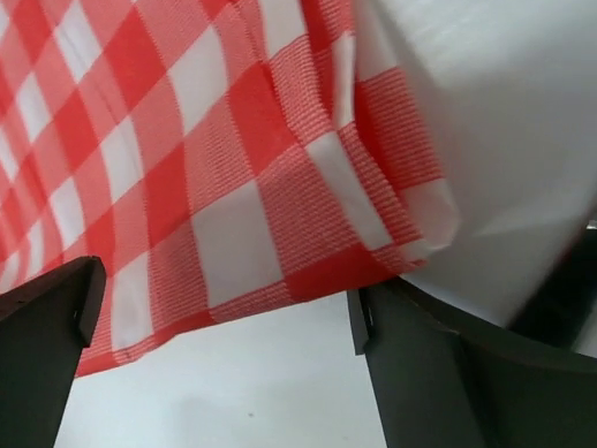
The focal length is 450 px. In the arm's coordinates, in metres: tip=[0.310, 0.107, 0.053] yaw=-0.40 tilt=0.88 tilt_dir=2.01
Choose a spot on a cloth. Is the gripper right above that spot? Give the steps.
Cloth: at (134, 103)
Going straight down, the gripper lands at: (224, 269)
Offset right in the image ≈ -0.077 m
Offset up in the image ≈ 0.048 m
Image right, in the arm's axes = (cos(yaw), sin(yaw)) = (cos(-0.40), sin(-0.40)) = (0.921, -0.389)
Image up, in the arm's axes = (-sin(yaw), cos(yaw)) = (0.389, 0.921)
Move = offset right · image right + offset up · image up = -0.077 · (0.921, -0.389) + 0.048 · (0.389, 0.921) = (-0.052, 0.074) m
Target = tip + move = (0.310, 0.107) + (-0.052, 0.074) = (0.258, 0.181) m
Distance to move = √((-0.052)² + 0.074²) = 0.090 m
Lined up (within 0.02 m)? 0.090 ≥ 0.02, so no
